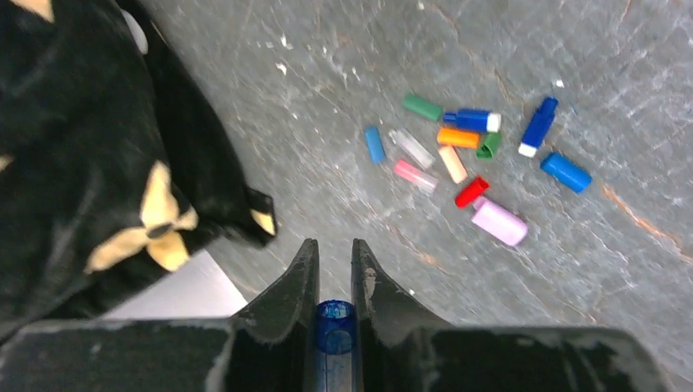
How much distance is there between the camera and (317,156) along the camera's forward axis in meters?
0.39

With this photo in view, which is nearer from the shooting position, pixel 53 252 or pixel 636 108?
pixel 636 108

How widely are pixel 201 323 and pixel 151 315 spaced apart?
60.6cm

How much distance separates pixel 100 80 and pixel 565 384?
383mm

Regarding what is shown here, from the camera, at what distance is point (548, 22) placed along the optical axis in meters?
0.23

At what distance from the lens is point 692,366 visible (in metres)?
0.30

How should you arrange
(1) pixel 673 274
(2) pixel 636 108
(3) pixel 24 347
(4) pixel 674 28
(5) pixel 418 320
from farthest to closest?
(1) pixel 673 274, (2) pixel 636 108, (4) pixel 674 28, (5) pixel 418 320, (3) pixel 24 347

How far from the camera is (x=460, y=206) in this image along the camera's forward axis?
1.062 feet

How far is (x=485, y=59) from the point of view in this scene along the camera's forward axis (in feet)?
0.86

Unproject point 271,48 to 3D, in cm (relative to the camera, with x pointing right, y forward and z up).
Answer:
(-6.8, 34.7, 13.4)

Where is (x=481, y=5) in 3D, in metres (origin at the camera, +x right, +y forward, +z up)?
(0.087, 0.248, 0.123)

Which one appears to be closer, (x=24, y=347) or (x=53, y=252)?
(x=24, y=347)

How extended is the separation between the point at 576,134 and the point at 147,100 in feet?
1.12

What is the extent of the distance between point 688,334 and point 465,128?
23.2 centimetres

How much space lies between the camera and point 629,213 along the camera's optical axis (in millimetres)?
268

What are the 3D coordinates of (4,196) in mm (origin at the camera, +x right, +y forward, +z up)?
(-255, 280, 0)

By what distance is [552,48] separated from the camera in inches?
9.47

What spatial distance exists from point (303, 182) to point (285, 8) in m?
0.17

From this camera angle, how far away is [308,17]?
313 mm

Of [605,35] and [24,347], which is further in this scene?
[605,35]

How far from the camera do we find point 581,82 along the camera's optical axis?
9.53 inches

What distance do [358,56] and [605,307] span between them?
28.8 centimetres

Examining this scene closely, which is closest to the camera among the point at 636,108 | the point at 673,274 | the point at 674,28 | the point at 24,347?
the point at 24,347
